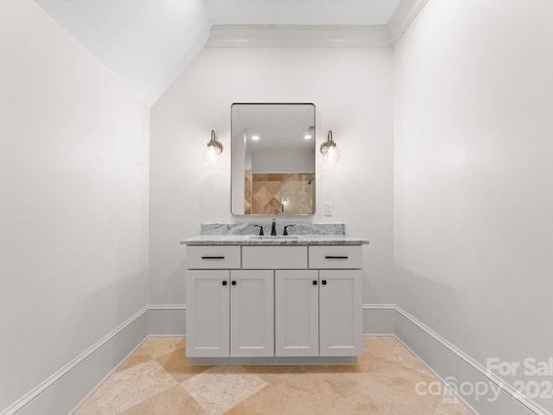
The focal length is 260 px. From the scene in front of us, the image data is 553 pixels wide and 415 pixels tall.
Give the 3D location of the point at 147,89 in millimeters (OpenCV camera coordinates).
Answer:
(-1059, -972, 2149)

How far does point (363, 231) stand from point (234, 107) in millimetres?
1614

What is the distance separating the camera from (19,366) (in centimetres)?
115

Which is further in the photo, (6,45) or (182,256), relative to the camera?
(182,256)

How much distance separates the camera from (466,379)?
1.47m

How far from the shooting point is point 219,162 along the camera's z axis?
237cm

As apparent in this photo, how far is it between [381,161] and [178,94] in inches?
75.5

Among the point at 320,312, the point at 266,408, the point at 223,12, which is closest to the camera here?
the point at 266,408

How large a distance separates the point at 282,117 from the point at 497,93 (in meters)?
1.51

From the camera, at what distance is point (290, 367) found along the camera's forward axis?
5.99 feet

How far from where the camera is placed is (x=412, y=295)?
207 centimetres

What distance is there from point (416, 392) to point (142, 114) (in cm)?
281

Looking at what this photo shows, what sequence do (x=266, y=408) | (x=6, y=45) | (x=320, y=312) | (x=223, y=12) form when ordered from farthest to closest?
(x=223, y=12), (x=320, y=312), (x=266, y=408), (x=6, y=45)

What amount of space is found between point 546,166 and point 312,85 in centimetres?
179

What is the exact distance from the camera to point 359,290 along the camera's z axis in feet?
5.92

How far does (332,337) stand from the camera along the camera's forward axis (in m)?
1.79

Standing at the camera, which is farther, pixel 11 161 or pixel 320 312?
pixel 320 312

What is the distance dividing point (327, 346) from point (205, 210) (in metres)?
1.46

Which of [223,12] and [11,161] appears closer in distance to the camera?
[11,161]

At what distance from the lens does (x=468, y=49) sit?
1.47 m

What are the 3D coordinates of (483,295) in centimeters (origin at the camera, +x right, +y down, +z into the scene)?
(108, 46, 137)

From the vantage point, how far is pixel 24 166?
118 cm

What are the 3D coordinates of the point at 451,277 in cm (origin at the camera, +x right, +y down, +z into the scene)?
(108, 43, 162)
